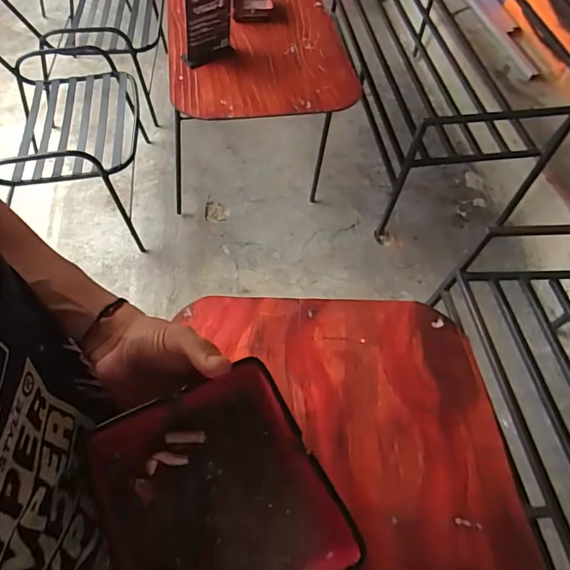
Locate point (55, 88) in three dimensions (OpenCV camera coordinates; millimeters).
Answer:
(-958, -820, 1679)

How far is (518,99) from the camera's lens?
2.004m

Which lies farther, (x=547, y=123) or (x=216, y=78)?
(x=547, y=123)

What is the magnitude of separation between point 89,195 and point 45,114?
19.59 inches

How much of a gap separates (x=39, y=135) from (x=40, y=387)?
1.916 meters

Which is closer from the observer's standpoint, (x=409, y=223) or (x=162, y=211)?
(x=162, y=211)

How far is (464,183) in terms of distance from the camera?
2040 millimetres

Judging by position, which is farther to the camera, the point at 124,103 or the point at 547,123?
the point at 124,103

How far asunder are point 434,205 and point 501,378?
713 mm

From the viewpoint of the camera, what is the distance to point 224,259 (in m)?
1.716

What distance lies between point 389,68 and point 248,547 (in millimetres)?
2435

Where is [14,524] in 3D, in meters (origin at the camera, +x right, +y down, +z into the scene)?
(-0.148, 0.127, 0.256)

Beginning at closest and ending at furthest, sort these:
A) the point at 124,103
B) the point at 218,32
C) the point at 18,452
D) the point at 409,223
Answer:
1. the point at 18,452
2. the point at 218,32
3. the point at 124,103
4. the point at 409,223

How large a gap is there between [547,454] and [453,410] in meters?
0.780

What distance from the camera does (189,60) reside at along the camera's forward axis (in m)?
1.279

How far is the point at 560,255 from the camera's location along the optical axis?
5.715 ft

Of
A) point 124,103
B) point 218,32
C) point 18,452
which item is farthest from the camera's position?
point 124,103

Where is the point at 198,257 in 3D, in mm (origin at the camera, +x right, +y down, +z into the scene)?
(-331, -114, 1715)

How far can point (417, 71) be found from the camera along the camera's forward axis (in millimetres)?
2279

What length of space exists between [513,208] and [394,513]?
4.205ft

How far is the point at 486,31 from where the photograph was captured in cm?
220.7

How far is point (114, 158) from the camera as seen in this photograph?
1876 millimetres

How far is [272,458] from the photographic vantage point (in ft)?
1.146
